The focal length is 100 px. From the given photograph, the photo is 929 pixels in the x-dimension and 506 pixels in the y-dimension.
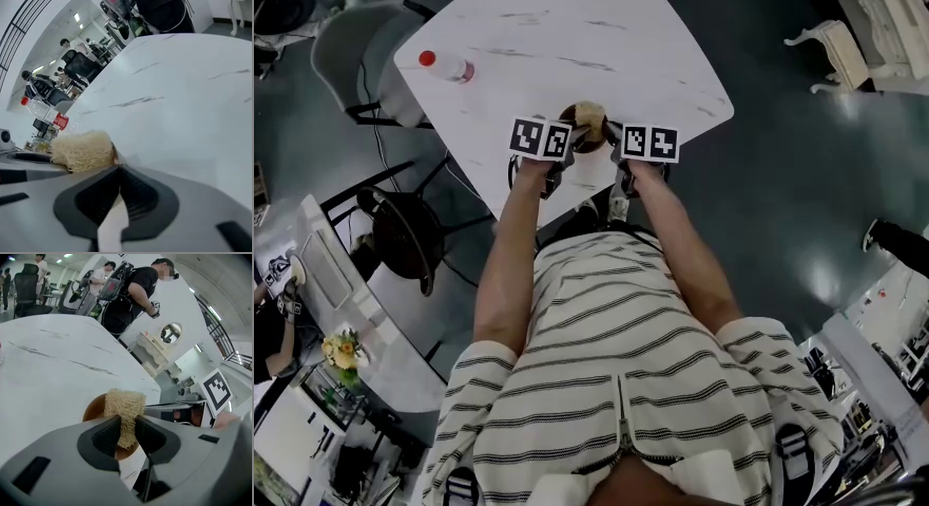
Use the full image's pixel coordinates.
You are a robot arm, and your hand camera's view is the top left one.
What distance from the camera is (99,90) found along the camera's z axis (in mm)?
403

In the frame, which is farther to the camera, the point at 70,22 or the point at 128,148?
the point at 70,22

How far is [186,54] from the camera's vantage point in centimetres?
18.2

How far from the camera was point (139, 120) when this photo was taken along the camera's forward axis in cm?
19.9

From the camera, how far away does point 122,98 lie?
27.0 cm

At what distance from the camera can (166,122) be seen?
16.1 centimetres

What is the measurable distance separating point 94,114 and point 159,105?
229 millimetres

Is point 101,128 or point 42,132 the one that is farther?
point 42,132

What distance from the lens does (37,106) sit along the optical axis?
11.47 inches

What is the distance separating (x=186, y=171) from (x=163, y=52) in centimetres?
29.6

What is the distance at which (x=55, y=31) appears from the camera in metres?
2.301

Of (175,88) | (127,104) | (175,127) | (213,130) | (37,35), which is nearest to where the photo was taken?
(213,130)

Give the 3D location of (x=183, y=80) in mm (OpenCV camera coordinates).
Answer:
(109, -83, 168)

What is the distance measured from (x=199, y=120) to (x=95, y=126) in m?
0.256

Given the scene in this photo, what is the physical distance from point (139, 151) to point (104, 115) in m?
0.159

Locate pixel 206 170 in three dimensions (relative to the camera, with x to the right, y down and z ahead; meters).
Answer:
(0.093, 0.055, 0.100)

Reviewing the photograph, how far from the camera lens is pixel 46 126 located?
301.1 centimetres
